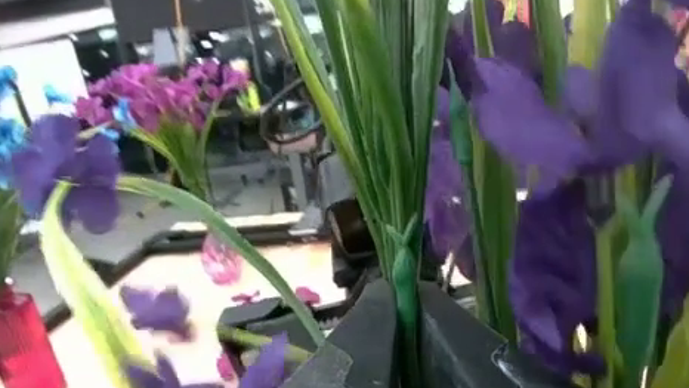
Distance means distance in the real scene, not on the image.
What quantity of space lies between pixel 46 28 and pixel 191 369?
18.094ft

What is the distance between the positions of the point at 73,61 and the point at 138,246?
189.75 inches

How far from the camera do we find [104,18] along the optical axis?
4.850m

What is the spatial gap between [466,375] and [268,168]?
4463 millimetres

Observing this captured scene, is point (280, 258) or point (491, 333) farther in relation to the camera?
point (280, 258)

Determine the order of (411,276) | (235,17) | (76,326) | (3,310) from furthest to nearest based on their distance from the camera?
(235,17), (76,326), (3,310), (411,276)

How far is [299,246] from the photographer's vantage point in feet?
2.768

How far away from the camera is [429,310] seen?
86mm

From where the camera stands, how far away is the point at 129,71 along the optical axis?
1.979ft

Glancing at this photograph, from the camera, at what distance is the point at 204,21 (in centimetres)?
476.9

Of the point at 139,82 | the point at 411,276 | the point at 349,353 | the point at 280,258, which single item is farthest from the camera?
the point at 280,258

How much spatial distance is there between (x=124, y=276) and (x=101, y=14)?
487.1cm

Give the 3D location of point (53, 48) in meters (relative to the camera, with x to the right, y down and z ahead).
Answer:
(-2.865, -1.431, 4.870)

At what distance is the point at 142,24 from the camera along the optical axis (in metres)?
4.828

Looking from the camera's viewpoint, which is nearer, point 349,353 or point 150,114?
point 349,353

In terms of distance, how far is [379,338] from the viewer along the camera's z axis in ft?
0.246

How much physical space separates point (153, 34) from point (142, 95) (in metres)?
4.730

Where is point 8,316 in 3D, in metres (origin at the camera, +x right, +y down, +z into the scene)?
(-0.336, 0.122, 0.478)

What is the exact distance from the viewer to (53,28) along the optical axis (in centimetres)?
491.1

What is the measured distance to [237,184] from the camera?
4478mm

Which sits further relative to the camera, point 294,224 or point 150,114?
point 294,224

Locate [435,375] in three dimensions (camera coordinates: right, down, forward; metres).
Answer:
(0.015, 0.030, 0.076)

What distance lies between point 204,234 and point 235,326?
0.738 meters
